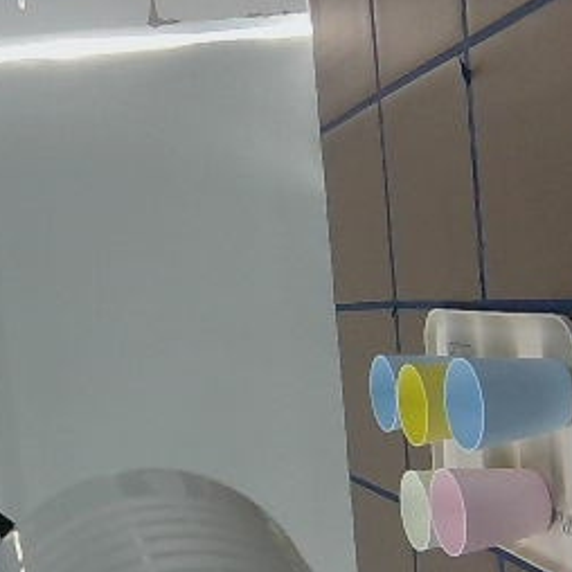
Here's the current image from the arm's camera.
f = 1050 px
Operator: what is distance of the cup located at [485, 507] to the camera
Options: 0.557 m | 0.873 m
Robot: 0.873 m
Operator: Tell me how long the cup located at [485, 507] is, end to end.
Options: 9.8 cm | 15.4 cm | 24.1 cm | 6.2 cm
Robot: 9.8 cm
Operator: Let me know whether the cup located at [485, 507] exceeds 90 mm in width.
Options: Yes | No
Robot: No
